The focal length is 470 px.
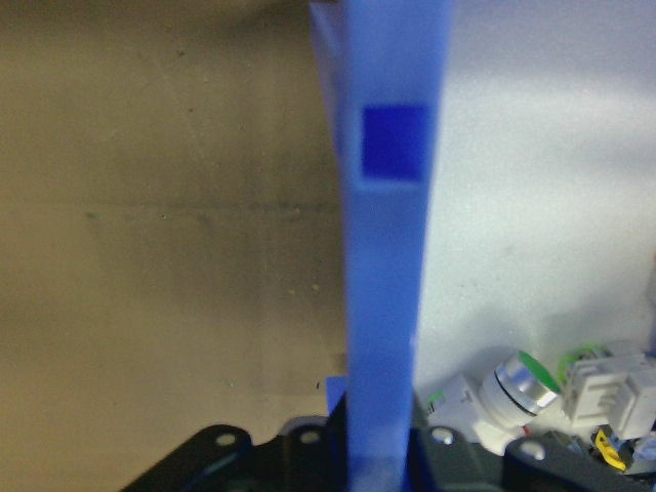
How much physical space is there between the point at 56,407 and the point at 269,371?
0.155 m

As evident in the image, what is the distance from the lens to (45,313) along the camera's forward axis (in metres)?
0.290

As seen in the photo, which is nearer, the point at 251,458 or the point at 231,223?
the point at 251,458

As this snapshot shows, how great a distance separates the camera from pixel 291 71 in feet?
0.720

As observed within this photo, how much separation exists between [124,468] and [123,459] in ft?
0.040

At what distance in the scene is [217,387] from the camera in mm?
327

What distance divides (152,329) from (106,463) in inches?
5.96

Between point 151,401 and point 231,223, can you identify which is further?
point 151,401

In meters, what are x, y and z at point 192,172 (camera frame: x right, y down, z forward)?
(-0.072, -0.038, 0.244)

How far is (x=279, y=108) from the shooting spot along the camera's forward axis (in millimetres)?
228

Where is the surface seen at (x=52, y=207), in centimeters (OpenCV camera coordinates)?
(-14.9, -2.1, 25.3)

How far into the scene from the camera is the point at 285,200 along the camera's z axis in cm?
25.4

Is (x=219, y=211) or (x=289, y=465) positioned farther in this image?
(x=219, y=211)

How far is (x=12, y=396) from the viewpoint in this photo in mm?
327

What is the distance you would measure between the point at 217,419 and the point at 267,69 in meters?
0.248

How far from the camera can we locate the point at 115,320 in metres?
0.293

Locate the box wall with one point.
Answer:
(390, 257)

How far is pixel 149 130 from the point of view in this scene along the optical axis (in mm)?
232
